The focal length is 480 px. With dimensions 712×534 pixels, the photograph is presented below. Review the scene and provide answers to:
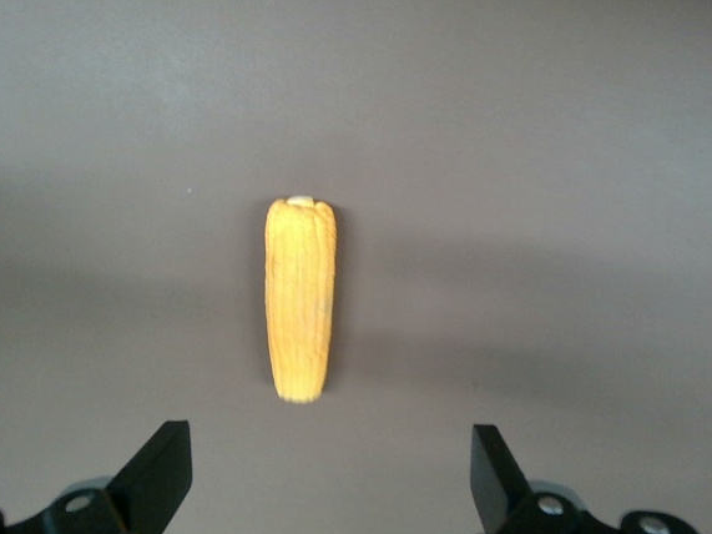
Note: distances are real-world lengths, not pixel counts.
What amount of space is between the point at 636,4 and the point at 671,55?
45 millimetres

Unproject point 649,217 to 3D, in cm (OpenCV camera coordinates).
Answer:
(22.9, -3.8, 36.8)

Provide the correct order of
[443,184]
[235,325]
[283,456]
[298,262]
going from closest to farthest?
[298,262] → [443,184] → [235,325] → [283,456]

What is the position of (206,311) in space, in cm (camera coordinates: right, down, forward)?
(-12.2, 3.6, 39.5)

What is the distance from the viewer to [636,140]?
0.356 m

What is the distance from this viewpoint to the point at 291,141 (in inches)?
14.31

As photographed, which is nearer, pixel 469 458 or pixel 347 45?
pixel 347 45

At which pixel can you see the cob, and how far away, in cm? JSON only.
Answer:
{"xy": [301, 298], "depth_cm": 34.8}

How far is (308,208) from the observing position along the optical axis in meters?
0.340

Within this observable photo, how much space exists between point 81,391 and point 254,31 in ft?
1.070

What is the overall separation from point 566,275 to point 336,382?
207 millimetres

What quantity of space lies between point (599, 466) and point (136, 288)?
42.1 centimetres

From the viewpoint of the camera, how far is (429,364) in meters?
0.400

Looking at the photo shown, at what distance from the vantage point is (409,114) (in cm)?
35.7

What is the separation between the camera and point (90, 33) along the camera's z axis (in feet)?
1.150

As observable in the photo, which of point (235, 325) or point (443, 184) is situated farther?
point (235, 325)

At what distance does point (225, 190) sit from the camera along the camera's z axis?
37.3cm

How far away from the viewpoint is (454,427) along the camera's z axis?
1.352 ft
